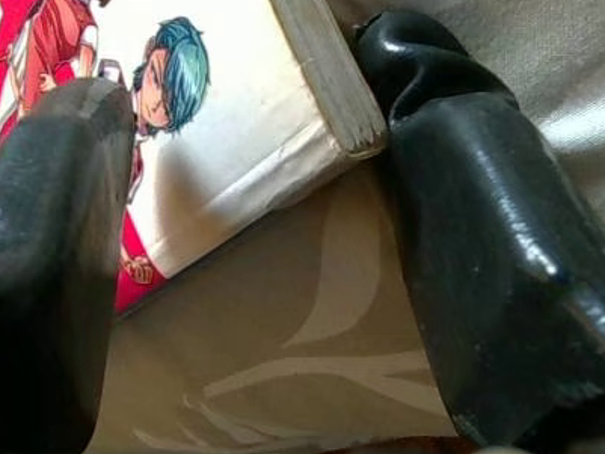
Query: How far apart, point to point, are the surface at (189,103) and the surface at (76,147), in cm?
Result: 3.6 cm.
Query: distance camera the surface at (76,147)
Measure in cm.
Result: 6.6 cm.
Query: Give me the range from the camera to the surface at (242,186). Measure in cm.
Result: 9.3 cm.
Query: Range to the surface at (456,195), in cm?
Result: 7.0 cm.
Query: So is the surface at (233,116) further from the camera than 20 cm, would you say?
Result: No.
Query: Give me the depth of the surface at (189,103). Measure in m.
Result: 0.100 m.
